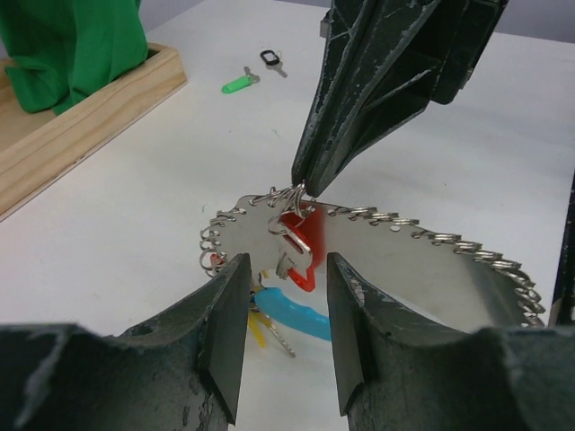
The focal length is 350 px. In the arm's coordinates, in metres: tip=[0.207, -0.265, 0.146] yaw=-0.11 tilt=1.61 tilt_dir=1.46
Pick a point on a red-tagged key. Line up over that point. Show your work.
Red-tagged key: pixel (307, 241)
Where the gripper would land: (309, 366)
Offset right in the image ≈ 0.008 m
Offset up in the image ≈ 0.016 m
Image right, in the arm's axes = (cos(yaw), sin(yaw)) = (cos(-0.11), sin(-0.11)) = (0.994, -0.110)
Image up, in the arm's axes = (-sin(yaw), cos(yaw)) = (0.110, 0.994)
Move = offset right × image right + offset up × image up = 0.008 × (0.994, -0.110) + 0.016 × (0.110, 0.994) = (0.010, 0.015) m
Target = tip + move = (0.207, -0.265) + (0.010, 0.015) = (0.217, -0.250) m
Distance to move = √(0.010² + 0.015²) = 0.018 m
Lined up before the move (within 0.02 m)? 0.018 < 0.02, so yes
